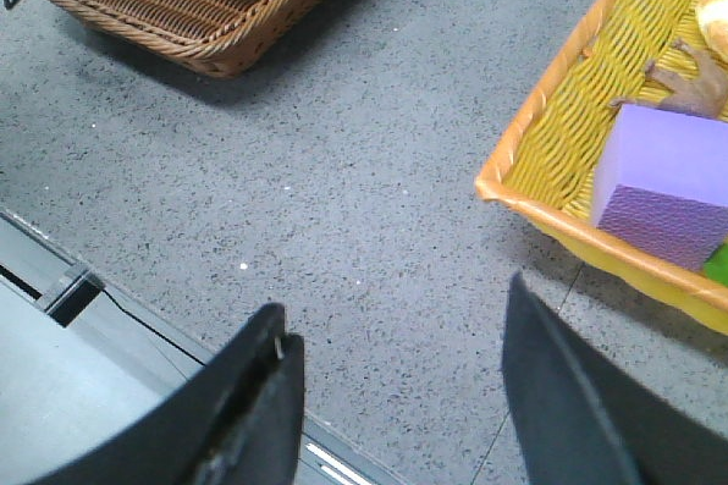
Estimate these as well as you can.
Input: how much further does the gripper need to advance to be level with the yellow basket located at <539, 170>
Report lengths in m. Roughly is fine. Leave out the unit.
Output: 0.22
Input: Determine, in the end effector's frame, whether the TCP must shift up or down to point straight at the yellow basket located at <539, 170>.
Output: down
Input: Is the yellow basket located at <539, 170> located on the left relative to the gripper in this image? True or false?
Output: False.
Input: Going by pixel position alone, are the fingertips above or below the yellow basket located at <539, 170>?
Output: Below.
